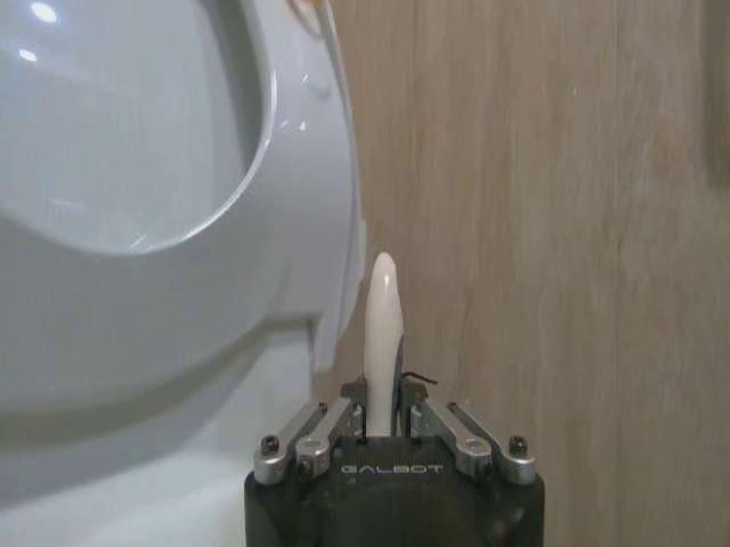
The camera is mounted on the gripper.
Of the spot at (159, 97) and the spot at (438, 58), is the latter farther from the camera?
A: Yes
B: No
A
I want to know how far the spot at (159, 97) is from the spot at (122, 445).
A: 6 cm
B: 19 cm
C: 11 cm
B
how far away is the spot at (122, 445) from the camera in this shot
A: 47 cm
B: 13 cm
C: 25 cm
C
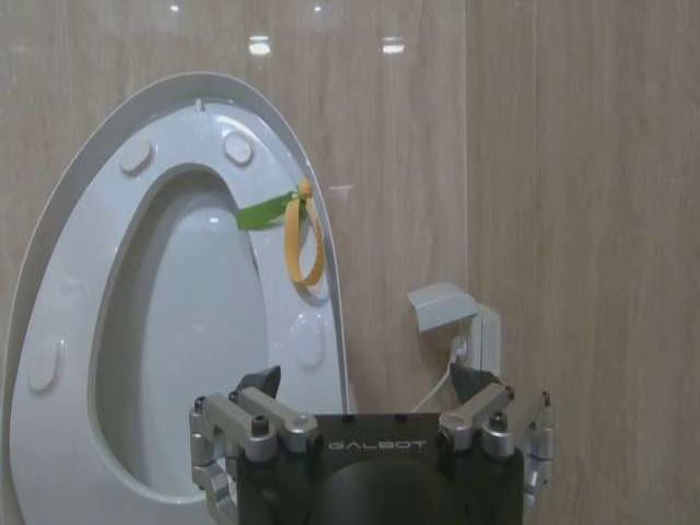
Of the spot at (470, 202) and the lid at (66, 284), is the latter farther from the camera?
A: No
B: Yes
A
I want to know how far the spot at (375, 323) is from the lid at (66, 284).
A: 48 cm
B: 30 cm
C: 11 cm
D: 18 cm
A
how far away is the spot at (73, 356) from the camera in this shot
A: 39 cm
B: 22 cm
A
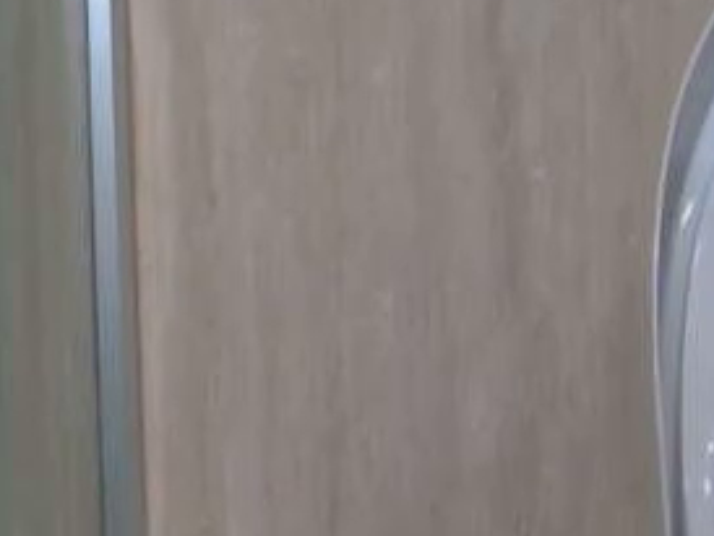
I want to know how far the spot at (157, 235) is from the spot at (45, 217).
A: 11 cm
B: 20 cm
A
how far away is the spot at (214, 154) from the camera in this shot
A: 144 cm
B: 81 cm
B
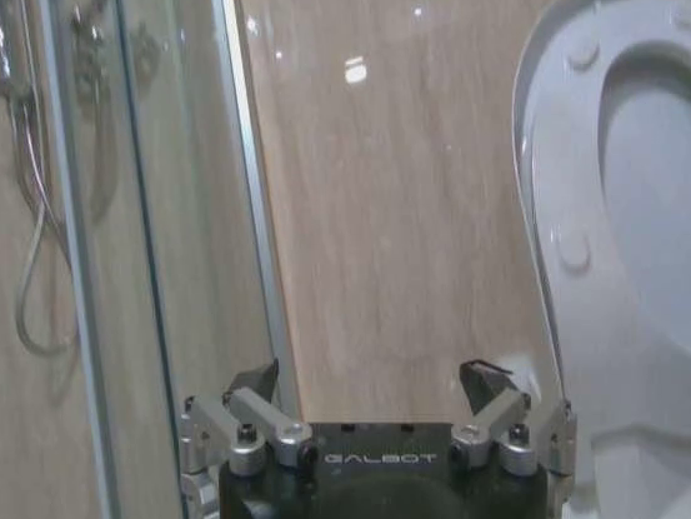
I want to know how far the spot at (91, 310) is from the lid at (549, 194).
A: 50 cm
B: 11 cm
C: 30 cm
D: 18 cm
A
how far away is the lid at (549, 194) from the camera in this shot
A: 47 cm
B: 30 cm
A
